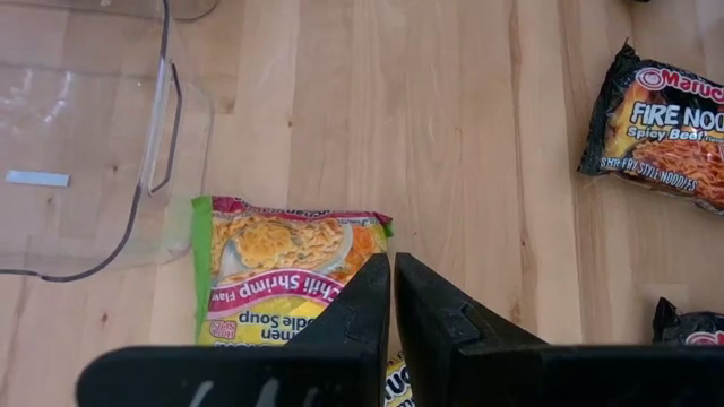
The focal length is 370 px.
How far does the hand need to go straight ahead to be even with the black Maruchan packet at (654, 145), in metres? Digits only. 0.185
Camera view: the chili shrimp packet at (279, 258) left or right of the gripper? left
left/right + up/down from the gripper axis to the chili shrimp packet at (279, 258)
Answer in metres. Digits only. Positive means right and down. -0.067, 0.061
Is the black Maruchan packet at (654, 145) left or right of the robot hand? right
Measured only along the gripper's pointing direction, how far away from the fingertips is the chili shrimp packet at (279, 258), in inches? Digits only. 4.8
